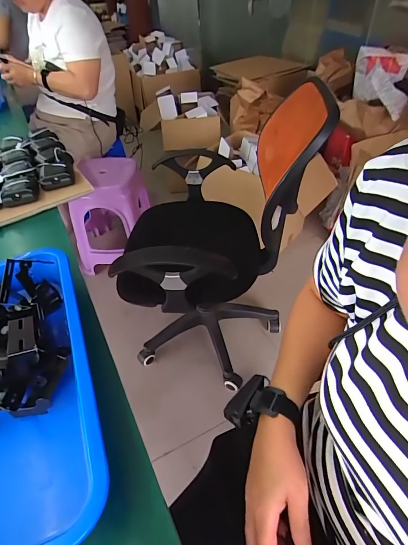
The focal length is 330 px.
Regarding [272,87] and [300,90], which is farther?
[272,87]

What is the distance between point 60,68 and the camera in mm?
1332

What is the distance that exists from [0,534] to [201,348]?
0.971 m

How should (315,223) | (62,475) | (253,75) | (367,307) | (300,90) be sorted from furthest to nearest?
1. (253,75)
2. (315,223)
3. (300,90)
4. (62,475)
5. (367,307)

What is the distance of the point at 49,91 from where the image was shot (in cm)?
137.4

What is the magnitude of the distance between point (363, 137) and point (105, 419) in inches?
61.21

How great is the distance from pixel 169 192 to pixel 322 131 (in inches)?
58.45

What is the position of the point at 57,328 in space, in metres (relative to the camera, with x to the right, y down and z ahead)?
(-0.203, 0.078, 0.455)

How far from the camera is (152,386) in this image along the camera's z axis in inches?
46.13

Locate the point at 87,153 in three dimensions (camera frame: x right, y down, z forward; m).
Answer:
(-0.529, -0.542, 1.491)

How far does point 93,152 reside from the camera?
4.951 ft

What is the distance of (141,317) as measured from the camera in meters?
1.406

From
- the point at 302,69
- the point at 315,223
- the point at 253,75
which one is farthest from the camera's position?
the point at 253,75

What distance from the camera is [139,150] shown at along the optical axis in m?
1.780

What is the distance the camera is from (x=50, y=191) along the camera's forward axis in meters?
0.658

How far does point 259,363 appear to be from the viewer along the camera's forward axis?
1499 millimetres

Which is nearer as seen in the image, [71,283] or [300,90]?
[71,283]

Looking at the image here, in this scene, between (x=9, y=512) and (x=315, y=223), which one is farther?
(x=315, y=223)

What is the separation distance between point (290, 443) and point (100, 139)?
5.012 feet

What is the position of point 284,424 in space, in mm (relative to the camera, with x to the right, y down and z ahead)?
(93, 175, 377)

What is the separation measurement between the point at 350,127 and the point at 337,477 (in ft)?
4.807

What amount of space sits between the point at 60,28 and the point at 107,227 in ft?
2.976

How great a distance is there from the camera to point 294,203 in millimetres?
779
